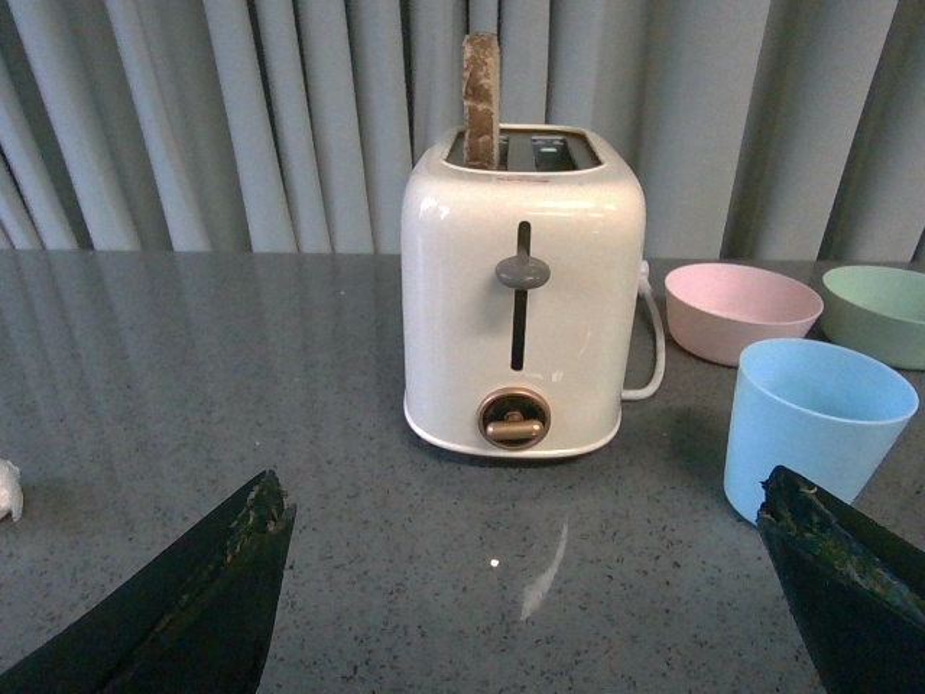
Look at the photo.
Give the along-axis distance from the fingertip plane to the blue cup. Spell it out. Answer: thirteen centimetres
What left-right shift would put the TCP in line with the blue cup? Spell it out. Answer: right fourteen centimetres
